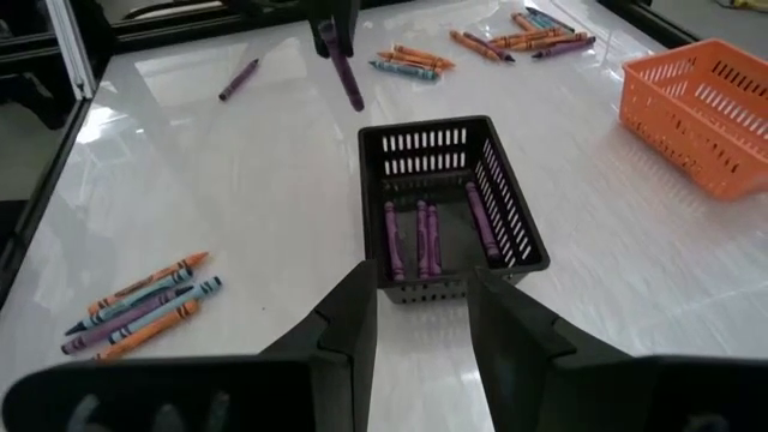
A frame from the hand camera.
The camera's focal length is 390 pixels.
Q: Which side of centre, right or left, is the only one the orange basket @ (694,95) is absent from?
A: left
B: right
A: A
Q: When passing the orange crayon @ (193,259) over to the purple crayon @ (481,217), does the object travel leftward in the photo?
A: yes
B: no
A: B
